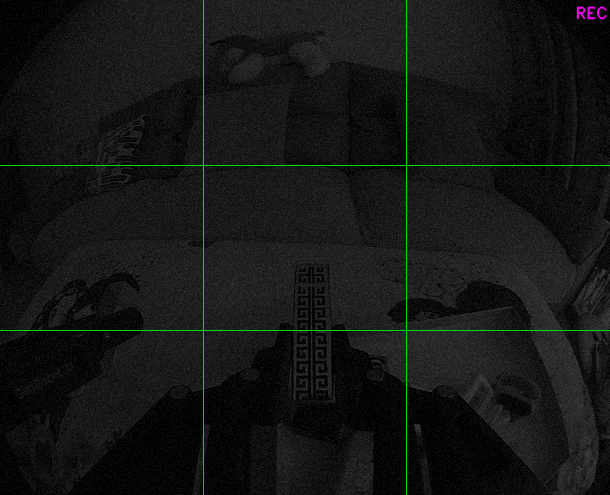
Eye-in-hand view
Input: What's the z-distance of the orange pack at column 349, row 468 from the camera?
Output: 11.8 centimetres
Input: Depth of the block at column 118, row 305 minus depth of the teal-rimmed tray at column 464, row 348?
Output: -10.0 centimetres
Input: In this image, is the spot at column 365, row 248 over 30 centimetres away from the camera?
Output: yes
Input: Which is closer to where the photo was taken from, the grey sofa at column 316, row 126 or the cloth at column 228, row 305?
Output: the cloth
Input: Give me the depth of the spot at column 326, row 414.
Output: 15.8 centimetres
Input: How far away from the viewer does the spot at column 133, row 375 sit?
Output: 19.5 centimetres
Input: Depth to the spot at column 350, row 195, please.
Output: 66.1 centimetres
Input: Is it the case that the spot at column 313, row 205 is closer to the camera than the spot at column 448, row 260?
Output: no
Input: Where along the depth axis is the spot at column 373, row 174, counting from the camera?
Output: 76.6 centimetres
